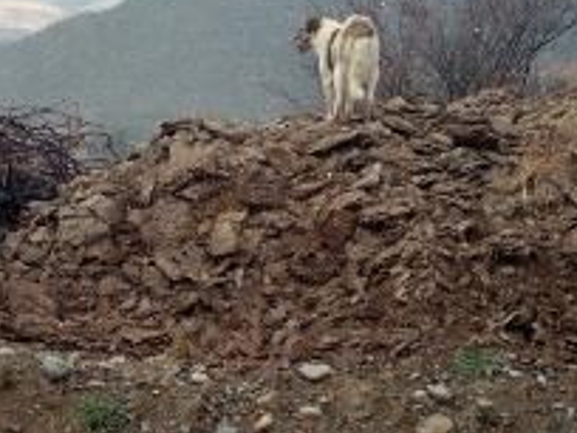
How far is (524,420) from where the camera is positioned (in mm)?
6742

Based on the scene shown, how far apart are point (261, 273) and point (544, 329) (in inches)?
61.9

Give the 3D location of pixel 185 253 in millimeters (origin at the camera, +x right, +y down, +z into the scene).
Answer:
(-598, 212, 8137)

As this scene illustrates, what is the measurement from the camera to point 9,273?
27.5 ft

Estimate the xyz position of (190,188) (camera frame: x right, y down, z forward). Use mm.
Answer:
(-593, -172, 8536)

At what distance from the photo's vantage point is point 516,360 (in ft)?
23.6

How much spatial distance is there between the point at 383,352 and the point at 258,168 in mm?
1822

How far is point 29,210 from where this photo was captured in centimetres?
963

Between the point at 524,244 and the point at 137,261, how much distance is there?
2171mm

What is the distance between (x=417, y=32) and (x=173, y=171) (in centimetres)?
915

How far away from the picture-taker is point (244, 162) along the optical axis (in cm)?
864

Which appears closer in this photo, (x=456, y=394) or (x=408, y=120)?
(x=456, y=394)

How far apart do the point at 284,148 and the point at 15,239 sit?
70.7 inches

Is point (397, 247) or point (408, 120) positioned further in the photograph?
point (408, 120)

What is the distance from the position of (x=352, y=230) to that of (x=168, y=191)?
1196 mm

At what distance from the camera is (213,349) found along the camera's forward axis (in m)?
7.39

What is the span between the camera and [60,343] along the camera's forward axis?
7224 millimetres

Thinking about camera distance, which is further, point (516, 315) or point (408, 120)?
point (408, 120)

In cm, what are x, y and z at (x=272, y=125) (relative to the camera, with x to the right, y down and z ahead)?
(-11, -61, 961)

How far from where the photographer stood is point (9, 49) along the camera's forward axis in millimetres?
60895

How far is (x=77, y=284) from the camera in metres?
8.17
